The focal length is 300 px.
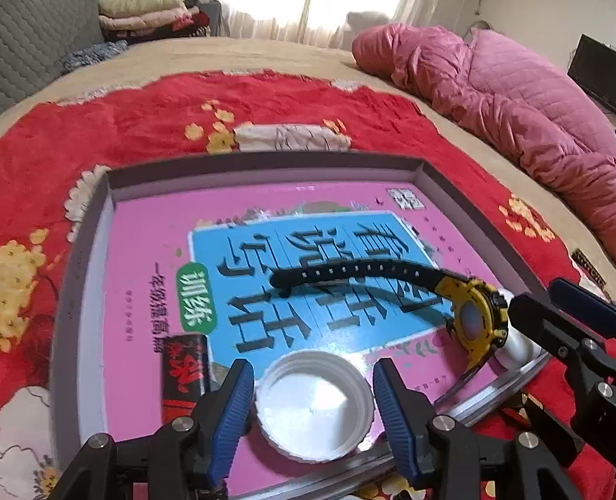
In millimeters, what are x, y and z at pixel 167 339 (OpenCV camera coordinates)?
(-67, 40, 125)

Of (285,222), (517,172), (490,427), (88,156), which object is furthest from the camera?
(517,172)

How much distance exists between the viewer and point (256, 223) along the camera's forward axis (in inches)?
8.29

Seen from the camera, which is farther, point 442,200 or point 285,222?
point 442,200

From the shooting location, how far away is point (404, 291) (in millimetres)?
188

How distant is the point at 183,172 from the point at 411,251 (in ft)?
0.618

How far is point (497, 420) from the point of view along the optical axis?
138 mm

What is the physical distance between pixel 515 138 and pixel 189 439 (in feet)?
2.712

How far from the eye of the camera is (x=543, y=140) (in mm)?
530

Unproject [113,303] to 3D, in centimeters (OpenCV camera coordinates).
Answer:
(-11.1, 2.6, 14.2)

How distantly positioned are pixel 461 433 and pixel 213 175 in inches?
9.16

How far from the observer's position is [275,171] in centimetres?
24.9

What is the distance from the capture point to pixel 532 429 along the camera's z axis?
12.6cm

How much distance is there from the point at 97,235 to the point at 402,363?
0.205 m

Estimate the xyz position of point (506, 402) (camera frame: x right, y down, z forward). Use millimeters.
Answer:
(131, 95, 144)

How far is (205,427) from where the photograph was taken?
0.069 m

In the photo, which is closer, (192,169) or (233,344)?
(233,344)

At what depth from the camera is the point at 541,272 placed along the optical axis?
265mm

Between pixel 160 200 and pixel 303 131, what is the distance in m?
0.182

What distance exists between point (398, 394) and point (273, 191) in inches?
7.65

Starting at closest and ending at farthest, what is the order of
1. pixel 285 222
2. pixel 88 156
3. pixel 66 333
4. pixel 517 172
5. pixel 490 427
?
pixel 66 333 < pixel 490 427 < pixel 285 222 < pixel 88 156 < pixel 517 172

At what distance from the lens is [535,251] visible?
0.284 metres

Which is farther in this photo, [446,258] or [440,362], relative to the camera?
[446,258]
